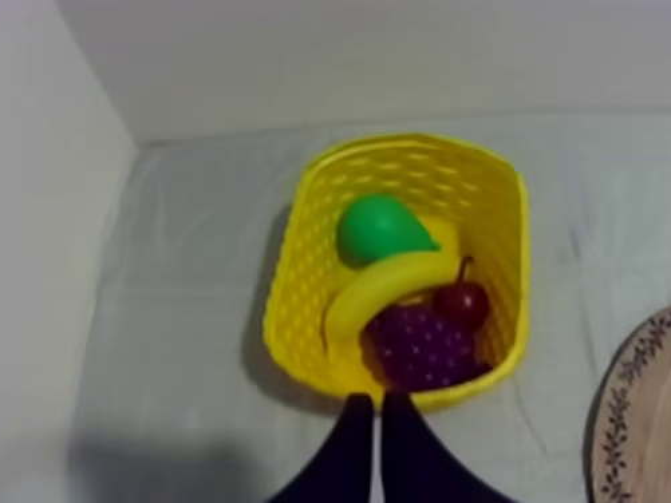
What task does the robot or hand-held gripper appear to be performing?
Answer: The gripper appears to be positioned to pick items from, or place items into, a basket of toy fruit.
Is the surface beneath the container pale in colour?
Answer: Yes, it is pale.
does the small red fruit located at (462,304) sit closer to the lens than the surface at (533,225) does
Answer yes or no.
Answer: Yes.
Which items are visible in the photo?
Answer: A yellow basket, a banana, a cherry, purple grapes, a green pear-shaped item, a round patterned wooden item and dark gripper fingers.
What's the camera's distance to the surface at (563,242)? Reply in plain English.
Answer: In camera coordinates, the surface at (563,242) has a depth of 48.8 centimetres.
Depth to the surface at (461,195), please. Reply in plain English.
Answer: Along the camera's viewing axis, the surface at (461,195) is 47.5 centimetres out.
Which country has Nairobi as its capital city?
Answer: Nairobi is the capital city of Kenya.
depth of the surface at (528,67)
Reply in plain English.
Answer: The distance from the camera to the surface at (528,67) is 52.2 centimetres.
